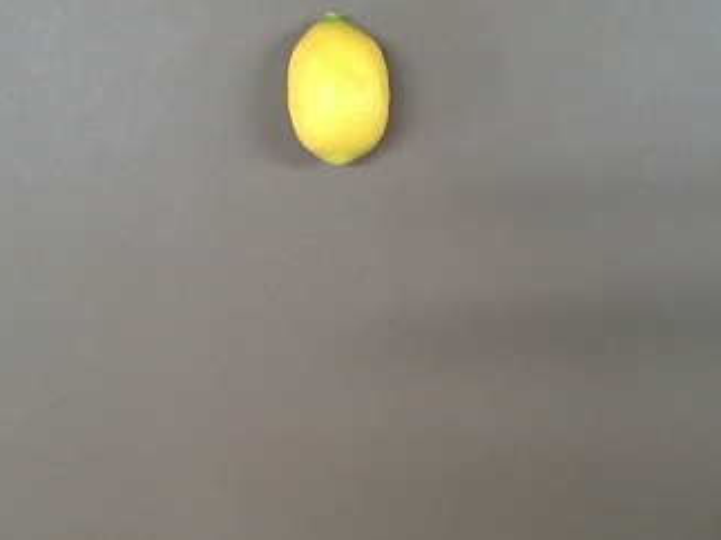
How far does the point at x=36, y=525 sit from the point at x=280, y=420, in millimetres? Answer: 194 millimeters
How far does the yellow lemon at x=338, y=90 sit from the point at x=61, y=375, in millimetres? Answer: 277 millimeters
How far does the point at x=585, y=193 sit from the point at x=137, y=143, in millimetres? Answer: 303 millimeters
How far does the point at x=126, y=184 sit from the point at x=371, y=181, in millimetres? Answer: 164 millimeters
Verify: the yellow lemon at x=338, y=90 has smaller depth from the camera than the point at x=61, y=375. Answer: Yes
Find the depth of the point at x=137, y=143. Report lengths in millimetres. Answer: 567 millimeters
